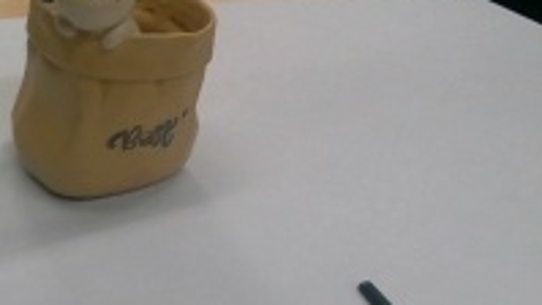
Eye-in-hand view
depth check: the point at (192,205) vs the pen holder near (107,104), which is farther point at (192,205)
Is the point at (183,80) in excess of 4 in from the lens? yes
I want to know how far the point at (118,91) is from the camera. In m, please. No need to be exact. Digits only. 0.22
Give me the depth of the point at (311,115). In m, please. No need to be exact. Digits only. 0.37
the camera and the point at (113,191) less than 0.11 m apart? no
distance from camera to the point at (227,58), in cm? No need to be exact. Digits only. 40
